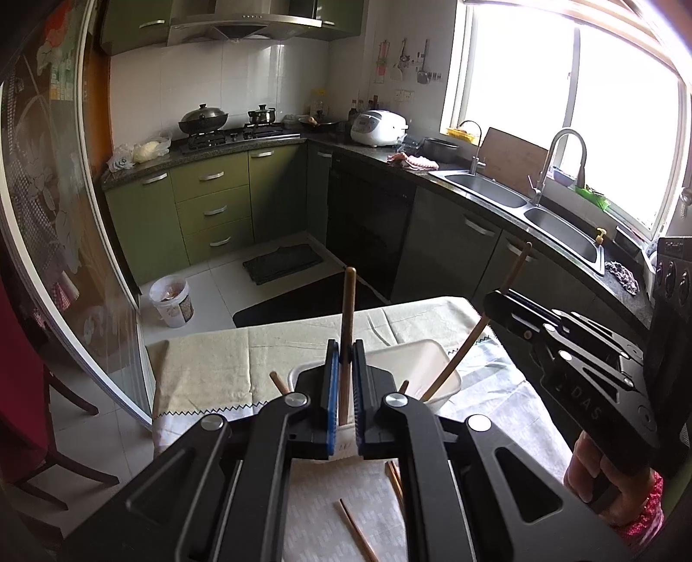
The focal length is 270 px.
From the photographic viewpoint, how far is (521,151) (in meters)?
1.00

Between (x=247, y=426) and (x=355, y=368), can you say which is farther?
(x=355, y=368)

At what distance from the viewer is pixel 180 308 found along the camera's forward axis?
1.20m

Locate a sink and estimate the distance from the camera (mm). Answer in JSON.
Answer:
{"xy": [489, 190], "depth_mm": 1098}

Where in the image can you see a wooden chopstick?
(347, 311)

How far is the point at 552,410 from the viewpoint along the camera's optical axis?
74.3 centimetres

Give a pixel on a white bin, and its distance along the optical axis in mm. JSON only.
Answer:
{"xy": [171, 301], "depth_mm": 1140}

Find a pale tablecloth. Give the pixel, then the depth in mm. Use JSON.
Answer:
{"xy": [216, 368], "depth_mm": 364}

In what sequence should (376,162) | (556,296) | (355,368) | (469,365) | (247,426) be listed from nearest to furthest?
1. (247,426)
2. (355,368)
3. (469,365)
4. (556,296)
5. (376,162)

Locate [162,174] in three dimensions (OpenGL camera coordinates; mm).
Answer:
(-957, 578, -1083)

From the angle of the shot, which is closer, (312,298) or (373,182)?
(373,182)

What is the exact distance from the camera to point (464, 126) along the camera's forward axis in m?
1.27

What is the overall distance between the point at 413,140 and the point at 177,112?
62.78 inches

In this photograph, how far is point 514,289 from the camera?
0.80 meters

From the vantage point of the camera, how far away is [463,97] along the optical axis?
1213 mm

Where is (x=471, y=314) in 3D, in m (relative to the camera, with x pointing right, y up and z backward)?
(0.260, -0.064, -0.499)

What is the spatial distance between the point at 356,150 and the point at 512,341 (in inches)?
44.87

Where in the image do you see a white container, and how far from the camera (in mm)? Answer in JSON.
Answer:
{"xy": [433, 359], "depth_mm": 235}

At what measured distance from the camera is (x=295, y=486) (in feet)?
0.81

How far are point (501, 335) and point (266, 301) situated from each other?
1204 mm

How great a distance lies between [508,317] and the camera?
5.39 inches

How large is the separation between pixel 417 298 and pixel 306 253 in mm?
902
